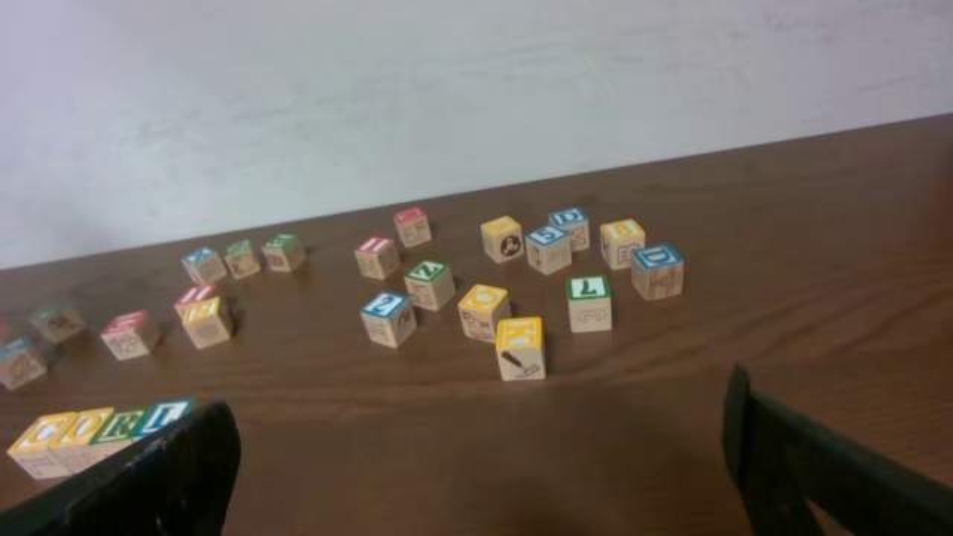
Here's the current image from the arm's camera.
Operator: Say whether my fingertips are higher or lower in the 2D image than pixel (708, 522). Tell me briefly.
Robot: The fingertips are higher in the 2D image.
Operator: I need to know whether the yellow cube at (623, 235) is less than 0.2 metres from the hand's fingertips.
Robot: no
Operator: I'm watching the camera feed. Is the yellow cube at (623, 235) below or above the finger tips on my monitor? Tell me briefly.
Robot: The yellow cube at (623, 235) appears above the finger tips in the image.
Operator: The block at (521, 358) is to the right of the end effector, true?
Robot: yes
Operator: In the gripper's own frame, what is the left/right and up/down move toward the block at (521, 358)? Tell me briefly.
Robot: Shift 3.2 centimetres to the right and 11.8 centimetres down.
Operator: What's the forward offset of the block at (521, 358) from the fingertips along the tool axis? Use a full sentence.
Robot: Ignoring sideways offset, the block at (521, 358) is ahead of the fingertips along the tool axis by 19.5 centimetres.
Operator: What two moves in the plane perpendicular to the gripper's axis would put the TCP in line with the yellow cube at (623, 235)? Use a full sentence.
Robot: It's 12.6 centimetres to the right and 7.6 centimetres down in the gripper's frame.
